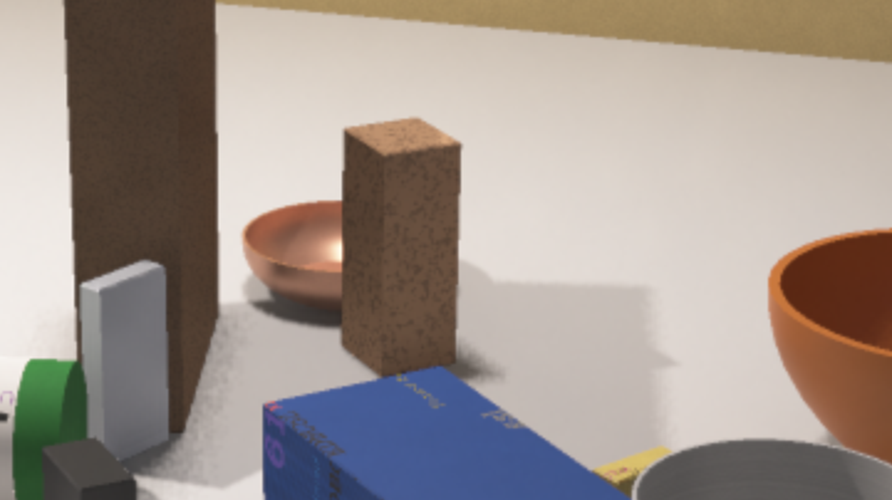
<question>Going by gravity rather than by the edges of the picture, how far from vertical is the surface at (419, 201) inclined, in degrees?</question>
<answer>0</answer>
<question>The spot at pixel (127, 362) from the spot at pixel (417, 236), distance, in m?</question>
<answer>0.128</answer>
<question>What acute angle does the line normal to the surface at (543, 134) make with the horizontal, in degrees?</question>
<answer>90</answer>
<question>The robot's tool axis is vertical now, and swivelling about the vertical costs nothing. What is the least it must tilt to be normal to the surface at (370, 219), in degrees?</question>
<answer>90</answer>
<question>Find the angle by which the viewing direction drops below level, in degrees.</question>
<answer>21</answer>
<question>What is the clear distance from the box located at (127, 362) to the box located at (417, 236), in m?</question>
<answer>0.094</answer>
